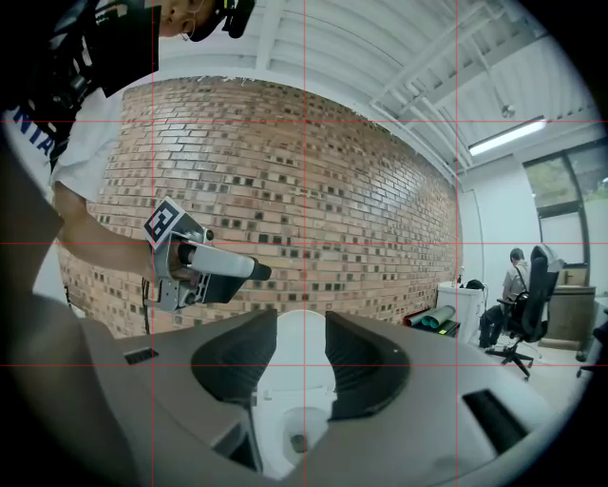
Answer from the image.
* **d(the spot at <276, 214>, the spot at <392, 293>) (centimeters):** 107.7
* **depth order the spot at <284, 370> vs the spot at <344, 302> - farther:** spot at <344, 302>
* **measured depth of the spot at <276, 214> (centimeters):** 78.0
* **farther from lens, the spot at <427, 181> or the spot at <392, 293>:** spot at <427, 181>
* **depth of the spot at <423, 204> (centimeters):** 125.9
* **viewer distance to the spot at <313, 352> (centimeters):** 56.4
